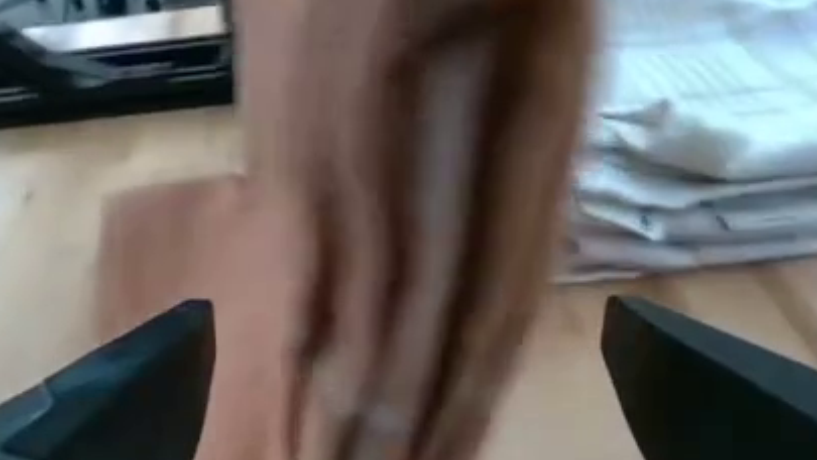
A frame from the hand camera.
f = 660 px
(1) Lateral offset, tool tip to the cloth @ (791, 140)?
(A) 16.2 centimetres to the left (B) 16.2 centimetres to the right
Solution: B
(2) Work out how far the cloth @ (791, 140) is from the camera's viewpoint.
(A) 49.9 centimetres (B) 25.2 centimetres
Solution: B
